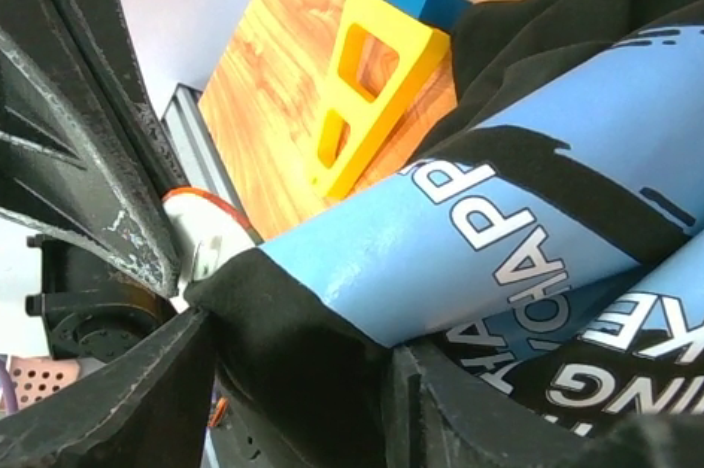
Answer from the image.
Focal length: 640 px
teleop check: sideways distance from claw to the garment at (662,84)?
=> I'd say 0.07 metres to the right.
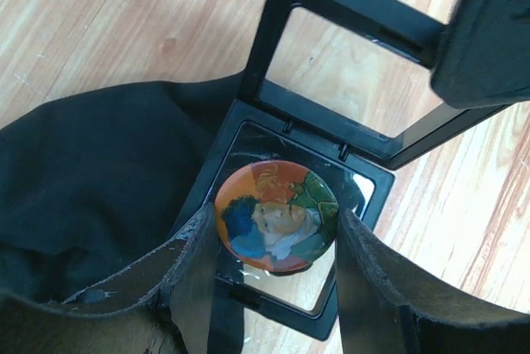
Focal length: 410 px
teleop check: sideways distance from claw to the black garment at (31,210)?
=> I'd say 0.08 metres to the left.
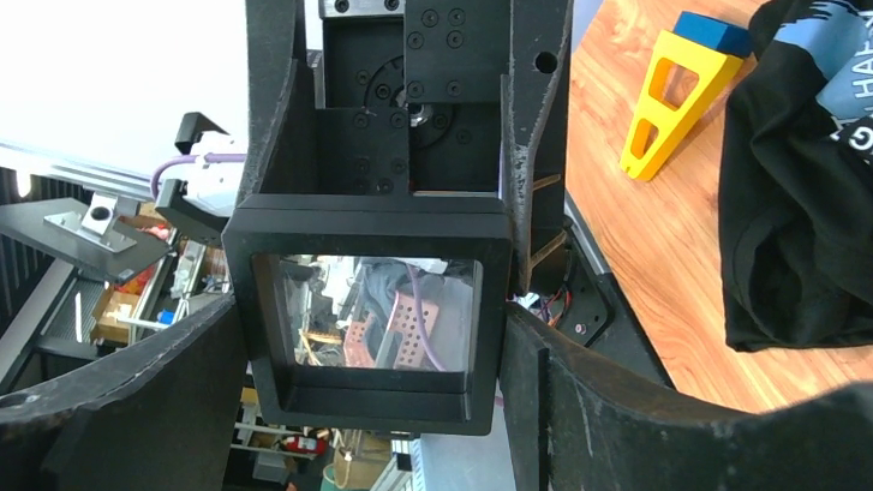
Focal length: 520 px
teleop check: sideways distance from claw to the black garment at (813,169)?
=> I'd say 0.24 metres to the right.
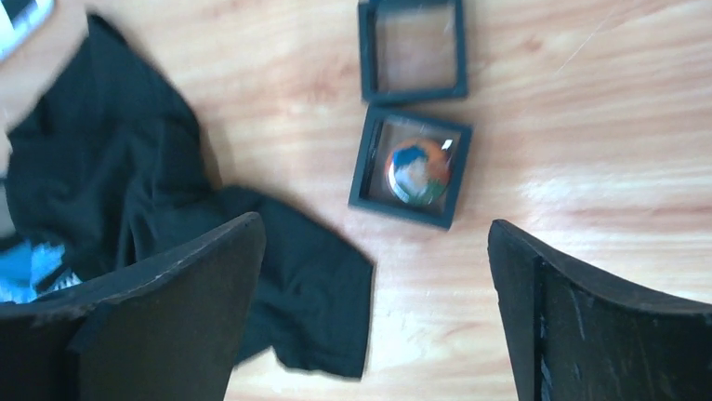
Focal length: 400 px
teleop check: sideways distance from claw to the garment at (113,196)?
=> I'd say 0.20 metres to the left.
